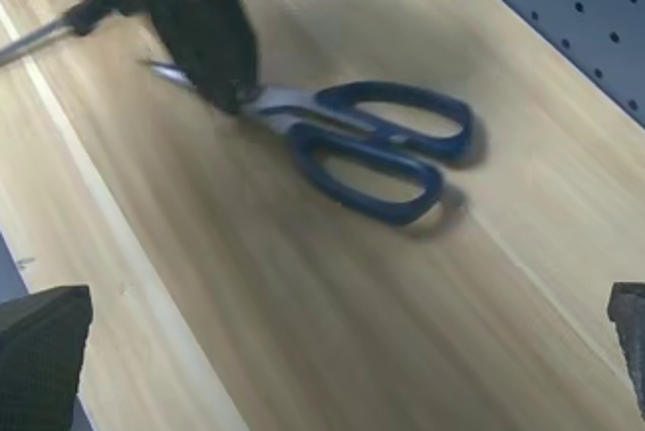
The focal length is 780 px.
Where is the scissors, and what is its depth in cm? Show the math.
Pixel: (302, 116)
Opposite edges: (256, 95), (435, 167)
Apparent size = √((435 - 256)² + (167 - 95)²) = 193 px
Real size ≈ 9.6 cm
Depth = focal length × real size / apparent size = 780 × 9.6 / 193 = 38.8 cm
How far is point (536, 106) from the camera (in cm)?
40.2
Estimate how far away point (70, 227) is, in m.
0.38
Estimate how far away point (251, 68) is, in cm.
36.7
